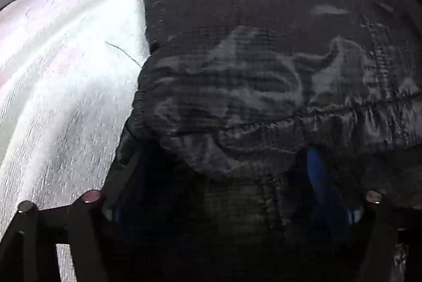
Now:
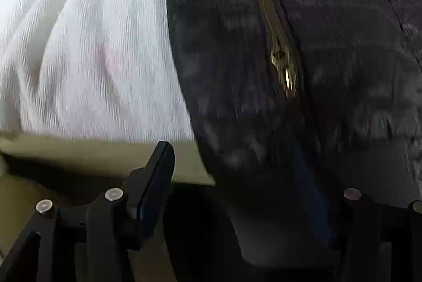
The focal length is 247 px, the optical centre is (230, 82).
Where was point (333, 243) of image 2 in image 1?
on the gripper
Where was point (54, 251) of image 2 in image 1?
on the gripper
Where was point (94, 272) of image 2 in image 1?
on the gripper
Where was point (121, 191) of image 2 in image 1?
on the gripper
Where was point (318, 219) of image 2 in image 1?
on the gripper
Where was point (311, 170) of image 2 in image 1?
on the gripper
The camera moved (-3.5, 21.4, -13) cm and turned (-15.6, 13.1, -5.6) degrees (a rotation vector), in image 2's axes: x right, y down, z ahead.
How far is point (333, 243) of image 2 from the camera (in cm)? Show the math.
Match in image 1: it moves with the camera, so can't triangulate
Depth ≈ 6.0 cm
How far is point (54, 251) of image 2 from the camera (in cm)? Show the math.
Match in image 1: it moves with the camera, so can't triangulate
Depth ≈ 4.2 cm
